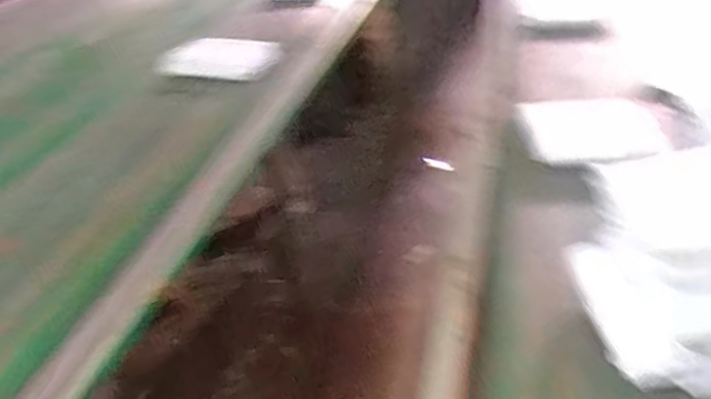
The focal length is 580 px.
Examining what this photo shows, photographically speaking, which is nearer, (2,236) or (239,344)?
(2,236)

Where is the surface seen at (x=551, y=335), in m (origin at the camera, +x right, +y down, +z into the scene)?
(0.266, 0.185, 0.781)

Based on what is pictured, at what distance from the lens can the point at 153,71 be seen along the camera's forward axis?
148.0 cm

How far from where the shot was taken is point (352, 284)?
209.3cm

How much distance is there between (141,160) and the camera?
138.6 centimetres

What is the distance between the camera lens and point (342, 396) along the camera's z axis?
1720 millimetres

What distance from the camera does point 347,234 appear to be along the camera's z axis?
7.462 ft

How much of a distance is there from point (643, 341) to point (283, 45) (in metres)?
1.331

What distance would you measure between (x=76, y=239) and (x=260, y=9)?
1049 mm

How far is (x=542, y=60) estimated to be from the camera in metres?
1.723

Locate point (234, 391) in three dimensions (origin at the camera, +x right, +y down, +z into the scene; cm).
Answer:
(-36.4, 58.0, 174.0)

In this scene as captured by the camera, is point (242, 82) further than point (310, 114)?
No

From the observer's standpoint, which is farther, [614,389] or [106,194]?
[106,194]

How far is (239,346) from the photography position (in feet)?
6.232

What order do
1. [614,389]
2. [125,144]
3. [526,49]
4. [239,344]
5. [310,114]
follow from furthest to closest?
[310,114] → [239,344] → [526,49] → [125,144] → [614,389]

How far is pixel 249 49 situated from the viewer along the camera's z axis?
1.554 m

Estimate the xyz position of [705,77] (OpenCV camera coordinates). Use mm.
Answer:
(1282, -444, 2142)

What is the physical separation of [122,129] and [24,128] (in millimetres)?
342

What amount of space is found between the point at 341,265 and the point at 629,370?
1.546 metres

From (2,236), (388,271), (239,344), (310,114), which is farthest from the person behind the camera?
(310,114)

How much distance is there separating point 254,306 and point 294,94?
0.847 m

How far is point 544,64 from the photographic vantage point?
173.1 centimetres

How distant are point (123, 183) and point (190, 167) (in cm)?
15.2
